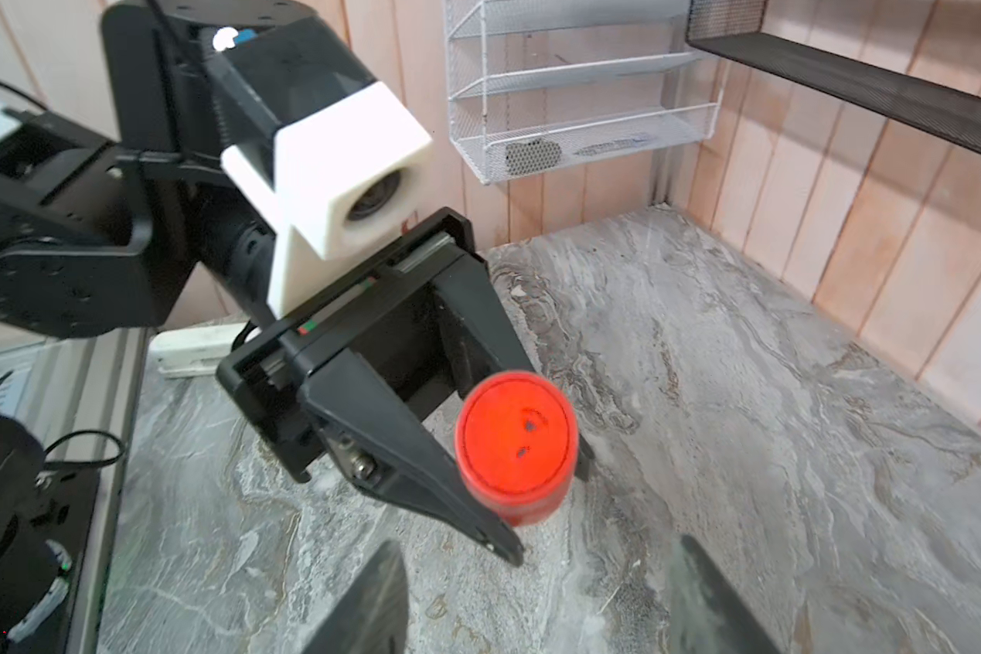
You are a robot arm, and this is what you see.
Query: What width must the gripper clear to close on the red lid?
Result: approximately 1.2 inches
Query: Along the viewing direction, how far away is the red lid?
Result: approximately 5.4 inches
